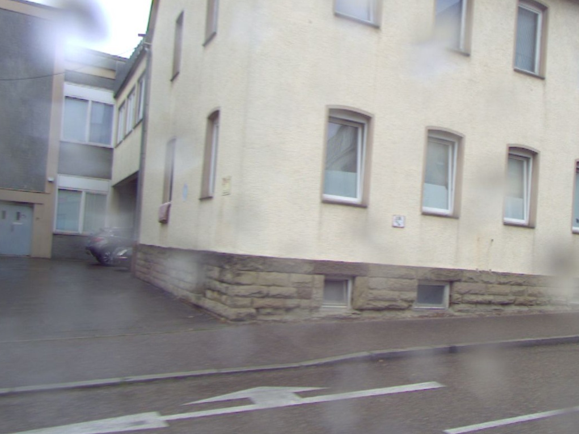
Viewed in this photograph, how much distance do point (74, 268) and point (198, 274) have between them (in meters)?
16.5

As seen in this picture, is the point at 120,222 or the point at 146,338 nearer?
the point at 146,338

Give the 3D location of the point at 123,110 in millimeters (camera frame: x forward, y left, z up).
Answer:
(22694, 6356, 3946)

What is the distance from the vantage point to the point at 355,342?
9.80 m

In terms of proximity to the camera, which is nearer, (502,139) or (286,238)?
(286,238)

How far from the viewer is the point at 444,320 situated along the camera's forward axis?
10037 millimetres

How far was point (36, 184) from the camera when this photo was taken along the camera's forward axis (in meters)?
24.5

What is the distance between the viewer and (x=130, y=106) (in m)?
20.5

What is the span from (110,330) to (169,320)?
1045 millimetres

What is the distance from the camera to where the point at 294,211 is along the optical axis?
9336 mm

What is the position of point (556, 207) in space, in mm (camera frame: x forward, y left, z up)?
(11827, -5893, 219)

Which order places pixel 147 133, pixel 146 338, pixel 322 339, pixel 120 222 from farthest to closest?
pixel 120 222 → pixel 147 133 → pixel 322 339 → pixel 146 338

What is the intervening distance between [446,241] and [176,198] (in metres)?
5.91

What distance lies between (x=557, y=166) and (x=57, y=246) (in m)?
20.3

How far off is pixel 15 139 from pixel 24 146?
395 millimetres

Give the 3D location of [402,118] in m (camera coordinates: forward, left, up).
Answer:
(10.21, -2.10, 1.74)

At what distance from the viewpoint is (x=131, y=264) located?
17.5 meters

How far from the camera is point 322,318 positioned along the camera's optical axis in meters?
9.25

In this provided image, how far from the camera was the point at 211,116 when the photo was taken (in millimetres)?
11111

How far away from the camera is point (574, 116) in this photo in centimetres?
1211

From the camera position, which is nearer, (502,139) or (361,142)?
(361,142)

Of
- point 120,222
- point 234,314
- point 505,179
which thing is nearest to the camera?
point 234,314

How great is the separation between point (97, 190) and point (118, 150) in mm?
3431
